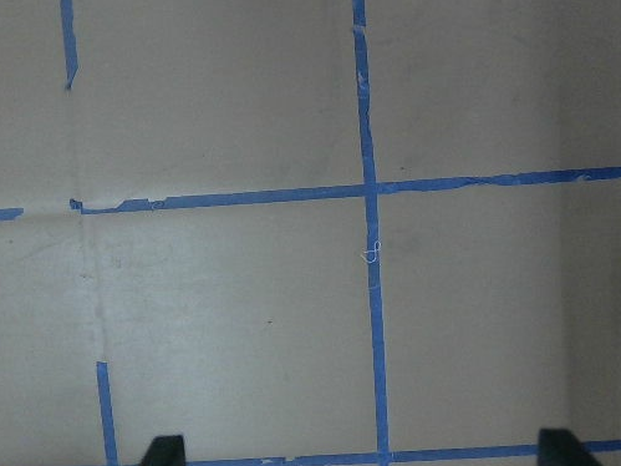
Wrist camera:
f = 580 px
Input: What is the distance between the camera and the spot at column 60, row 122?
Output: Roughly 19.5 inches from the viewpoint.
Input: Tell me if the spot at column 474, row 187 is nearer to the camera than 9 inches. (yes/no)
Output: no
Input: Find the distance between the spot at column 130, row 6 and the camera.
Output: It's about 18.9 inches away.
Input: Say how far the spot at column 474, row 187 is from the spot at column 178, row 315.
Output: Straight line: 11.0 inches.
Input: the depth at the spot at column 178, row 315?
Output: The spot at column 178, row 315 sits about 20.1 inches away.
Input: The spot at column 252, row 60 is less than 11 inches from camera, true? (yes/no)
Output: no
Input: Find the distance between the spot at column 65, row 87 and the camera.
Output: The camera is 19.3 inches from the spot at column 65, row 87.
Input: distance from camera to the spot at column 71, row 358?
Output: 20.4 inches.
